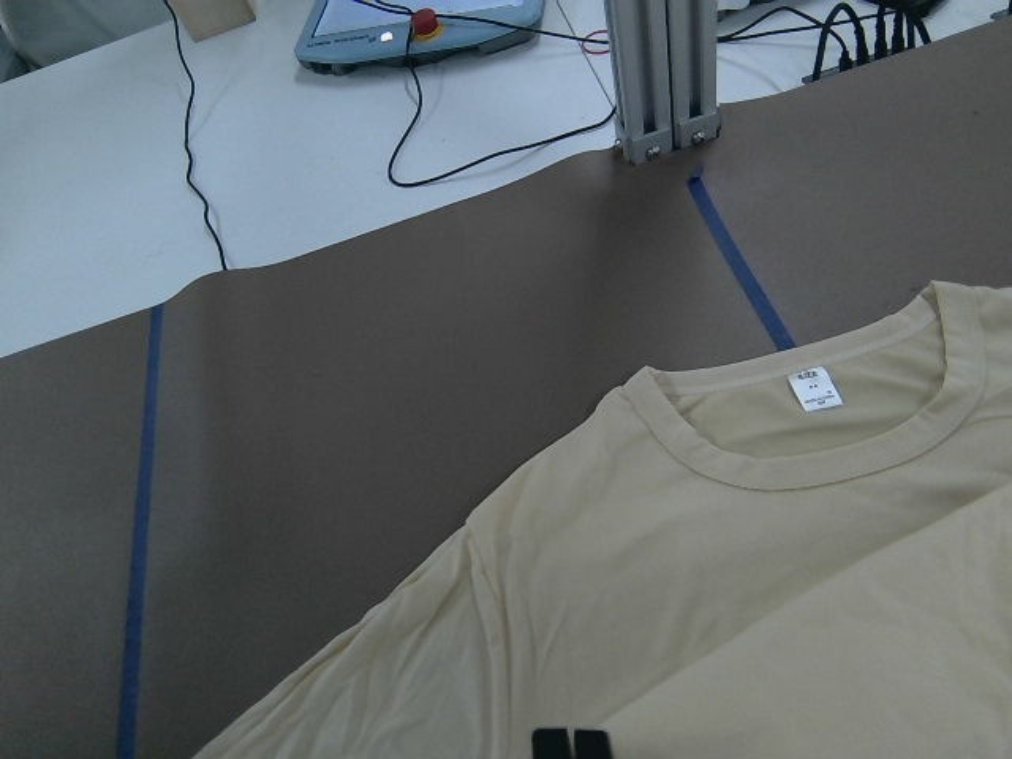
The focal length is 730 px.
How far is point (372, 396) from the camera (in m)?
0.459
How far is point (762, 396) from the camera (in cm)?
39.7
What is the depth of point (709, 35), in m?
0.447
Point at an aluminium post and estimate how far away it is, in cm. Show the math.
Position in the image: (666, 79)
Edges: (616, 82), (717, 79)
Apparent size = √((717 - 616)² + (82 - 79)²) = 101 px
Actual size ≈ 6.7 cm
Depth = focal length × actual size / apparent size = 730 × 6.7 / 101 = 48.4 cm
